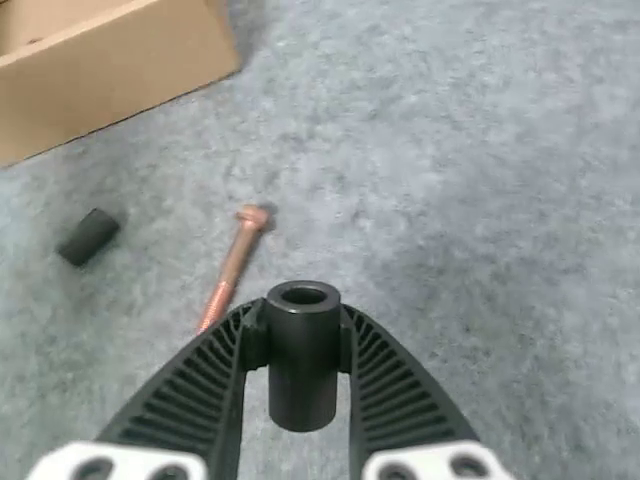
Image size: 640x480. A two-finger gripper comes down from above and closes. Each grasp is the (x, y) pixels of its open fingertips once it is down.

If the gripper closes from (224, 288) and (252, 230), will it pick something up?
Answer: No

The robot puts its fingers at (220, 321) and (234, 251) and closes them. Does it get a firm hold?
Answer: No

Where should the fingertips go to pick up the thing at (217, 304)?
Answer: [[211, 259], [259, 280]]

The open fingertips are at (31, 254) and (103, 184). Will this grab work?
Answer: No

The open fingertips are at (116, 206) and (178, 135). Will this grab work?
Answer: No

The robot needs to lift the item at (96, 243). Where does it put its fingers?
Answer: [[47, 285], [143, 201]]

